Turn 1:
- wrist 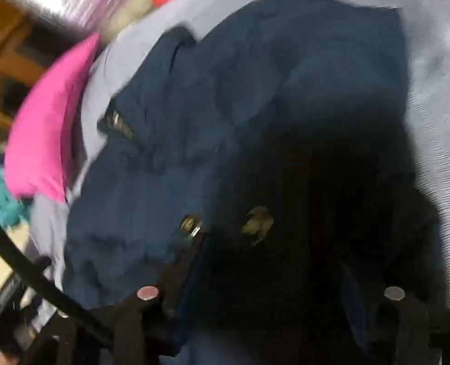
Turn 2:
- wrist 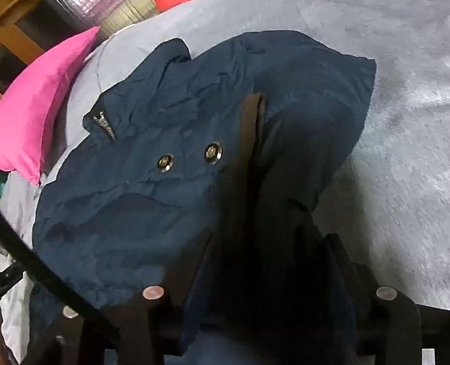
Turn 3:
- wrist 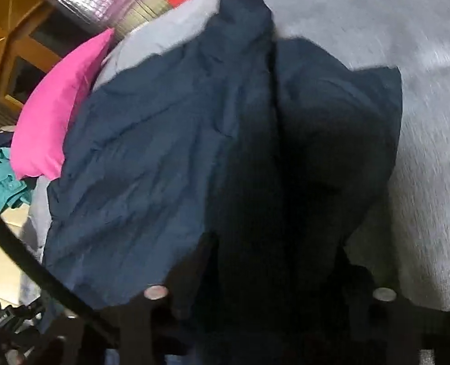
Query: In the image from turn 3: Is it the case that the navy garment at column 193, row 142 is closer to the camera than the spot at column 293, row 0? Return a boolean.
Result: true
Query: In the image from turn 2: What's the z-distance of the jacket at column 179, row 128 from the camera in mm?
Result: 208
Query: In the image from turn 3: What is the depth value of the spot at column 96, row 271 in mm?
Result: 181
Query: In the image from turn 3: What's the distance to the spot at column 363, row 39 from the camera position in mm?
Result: 182
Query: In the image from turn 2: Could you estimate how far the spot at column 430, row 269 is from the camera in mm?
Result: 112
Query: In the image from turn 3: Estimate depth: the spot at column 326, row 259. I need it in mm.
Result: 106
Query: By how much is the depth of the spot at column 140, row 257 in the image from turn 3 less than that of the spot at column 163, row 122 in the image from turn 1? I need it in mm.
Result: 118
